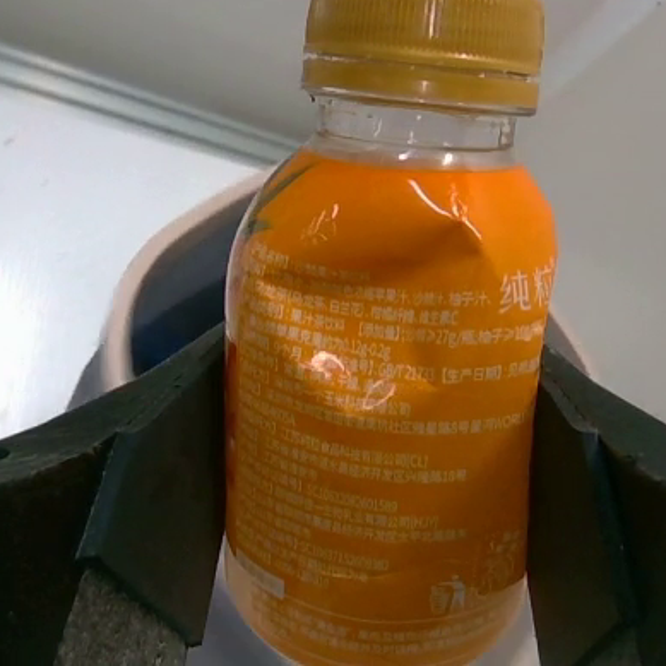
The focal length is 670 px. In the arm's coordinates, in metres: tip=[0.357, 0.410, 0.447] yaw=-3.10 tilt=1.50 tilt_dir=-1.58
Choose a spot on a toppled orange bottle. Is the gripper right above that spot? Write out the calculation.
Toppled orange bottle: at (392, 271)
Going straight down, the gripper lands at: (375, 336)
Error right in the picture ~ -0.026 m (measured parallel to the ground, though from here the point appears right of the landing spot)
Error up in the picture ~ -0.018 m (measured parallel to the ground, though from here the point appears above the landing spot)
Picture right, in the arm's axes = (cos(yaw), sin(yaw)) = (cos(-3.10), sin(-3.10)) = (-0.999, -0.042)
Picture up, in the arm's axes = (-sin(yaw), cos(yaw)) = (0.042, -0.999)
Move = error right * picture right + error up * picture up = -0.026 * (-0.999, -0.042) + (-0.018) * (0.042, -0.999) = (0.025, 0.019) m
New position = tip + move = (0.357, 0.410) + (0.025, 0.019) = (0.382, 0.429) m
Distance to move = sqrt(0.025**2 + 0.019**2) = 0.031 m
Lined up (within 0.02 m)? 0.031 >= 0.02, so no
